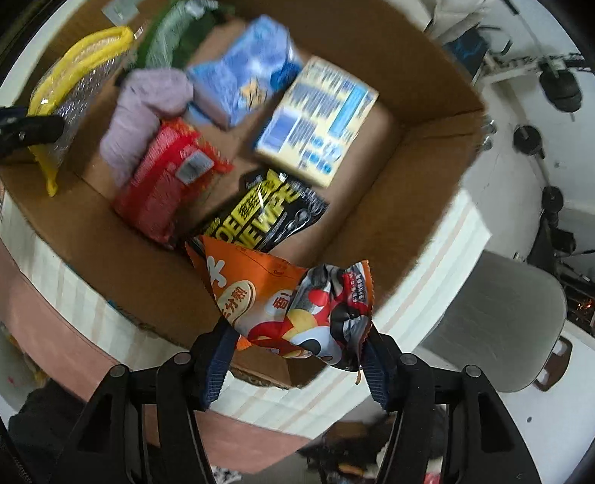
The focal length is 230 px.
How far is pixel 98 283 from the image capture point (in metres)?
0.113

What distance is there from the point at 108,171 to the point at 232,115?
0.457ft

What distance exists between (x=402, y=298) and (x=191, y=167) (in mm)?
270

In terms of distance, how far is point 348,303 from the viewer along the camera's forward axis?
87mm

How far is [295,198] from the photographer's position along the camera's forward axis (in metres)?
0.189

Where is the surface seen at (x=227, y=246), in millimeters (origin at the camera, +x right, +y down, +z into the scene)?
(-30, 2, 97)

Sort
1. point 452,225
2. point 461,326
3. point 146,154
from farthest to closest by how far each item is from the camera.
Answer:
point 461,326, point 452,225, point 146,154

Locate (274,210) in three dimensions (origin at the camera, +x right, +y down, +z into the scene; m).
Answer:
(-0.019, -0.025, 0.186)

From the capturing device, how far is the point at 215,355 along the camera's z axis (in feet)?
0.245

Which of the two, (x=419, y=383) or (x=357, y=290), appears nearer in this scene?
(x=419, y=383)

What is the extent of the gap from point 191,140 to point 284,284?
0.515ft

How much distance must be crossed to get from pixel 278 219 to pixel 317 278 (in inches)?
4.17

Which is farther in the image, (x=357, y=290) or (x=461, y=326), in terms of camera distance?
(x=461, y=326)

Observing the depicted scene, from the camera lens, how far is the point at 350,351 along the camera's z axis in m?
0.089

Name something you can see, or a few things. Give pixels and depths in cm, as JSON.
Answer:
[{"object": "orange snack bag", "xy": [289, 299], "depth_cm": 8.9}]

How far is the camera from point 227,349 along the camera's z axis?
8.7cm

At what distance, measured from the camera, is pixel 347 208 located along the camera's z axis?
214mm

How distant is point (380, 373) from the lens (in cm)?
7.1
